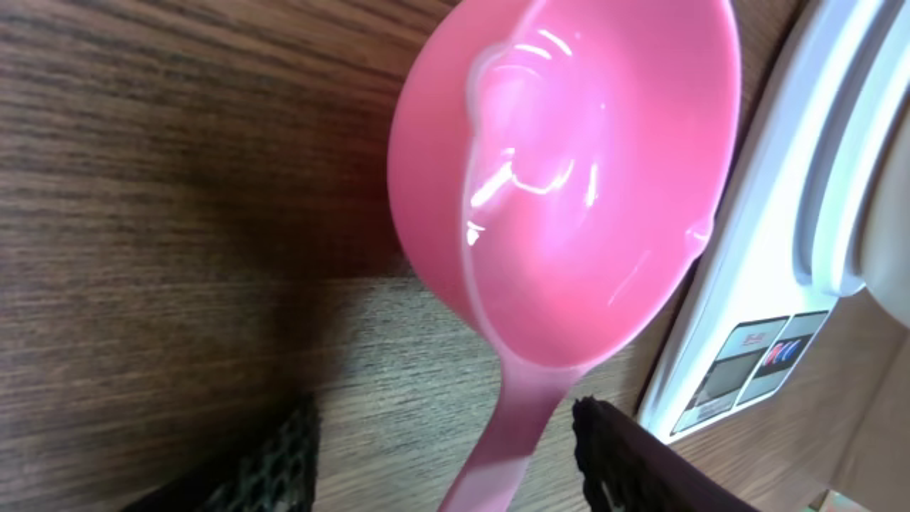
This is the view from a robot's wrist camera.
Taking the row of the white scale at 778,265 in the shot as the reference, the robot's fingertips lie below it.
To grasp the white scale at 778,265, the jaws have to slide right.
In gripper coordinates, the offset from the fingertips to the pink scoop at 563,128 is 2.5 cm to the right, 5.3 cm up and 3.5 cm forward.
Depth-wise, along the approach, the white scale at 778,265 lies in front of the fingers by 8.6 cm.
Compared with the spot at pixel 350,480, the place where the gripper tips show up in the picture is higher.
